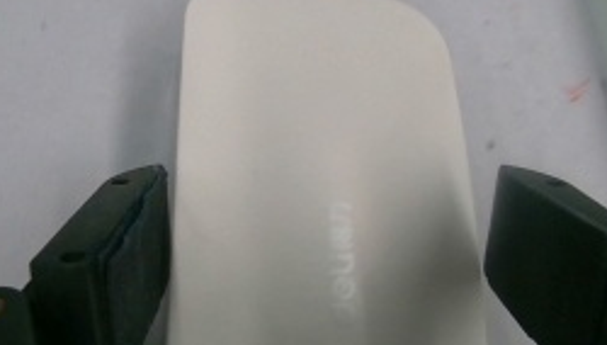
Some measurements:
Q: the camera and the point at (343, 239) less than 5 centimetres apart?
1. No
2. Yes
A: 1
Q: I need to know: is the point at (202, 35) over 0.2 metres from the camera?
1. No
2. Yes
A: 1
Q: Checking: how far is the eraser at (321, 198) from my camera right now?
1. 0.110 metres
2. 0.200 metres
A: 1
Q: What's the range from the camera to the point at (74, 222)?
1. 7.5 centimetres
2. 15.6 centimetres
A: 1
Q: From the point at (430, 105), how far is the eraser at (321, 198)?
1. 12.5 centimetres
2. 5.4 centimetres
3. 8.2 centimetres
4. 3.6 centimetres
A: 4
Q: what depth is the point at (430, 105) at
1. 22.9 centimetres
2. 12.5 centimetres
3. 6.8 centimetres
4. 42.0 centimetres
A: 2
